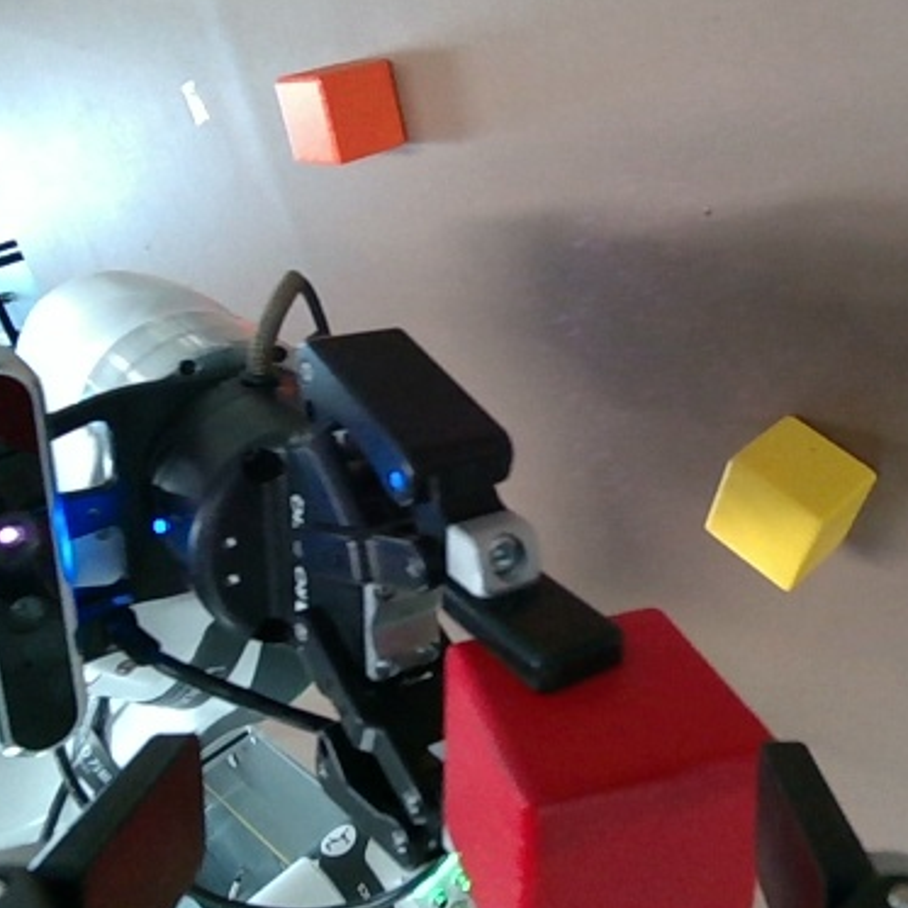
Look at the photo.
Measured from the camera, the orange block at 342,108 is 53.6cm away.
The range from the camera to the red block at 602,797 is 16.2cm.
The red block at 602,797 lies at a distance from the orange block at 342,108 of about 46.3cm.
